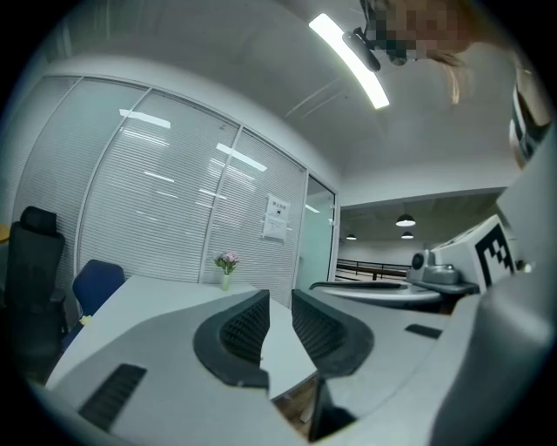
<question>what is distance of the spot at (380, 199) to the camera
(in feet) Reply in plain English.</question>
<answer>Looking through the camera, the spot at (380, 199) is about 6.1 feet away.</answer>
<question>Could you check which is nearer to the camera, the spot at (345, 153) or the spot at (274, 124)? Reply in plain English.</question>
<answer>Checking the spot at (345, 153) against the spot at (274, 124), the one with less depth is the spot at (274, 124).</answer>
<question>how far away is the spot at (246, 106) from the camera in this shot
(in feet) Reply in plain English.</question>
<answer>The picture puts the spot at (246, 106) at a depth of 4.2 feet.</answer>
<question>How much distance separates the camera from the spot at (307, 179)? (in feet) Reply in plain English.</question>
<answer>From the lens, the spot at (307, 179) is about 6.0 feet away.</answer>
<question>Camera-to-spot at (269, 144) range? (in feet) Reply in plain English.</question>
<answer>From the viewpoint of this photo, the spot at (269, 144) is 4.8 feet away.</answer>
<question>How far is the spot at (288, 161) from me, looking through this camera? (in feet) Reply in plain English.</question>
<answer>The distance from the camera to the spot at (288, 161) comes out to 5.5 feet.</answer>
<question>Distance from the spot at (345, 153) to the spot at (307, 179)? (in feet) Reply in plain English.</question>
<answer>Straight-line distance, the spot at (307, 179) to the spot at (345, 153): 5.5 feet.</answer>
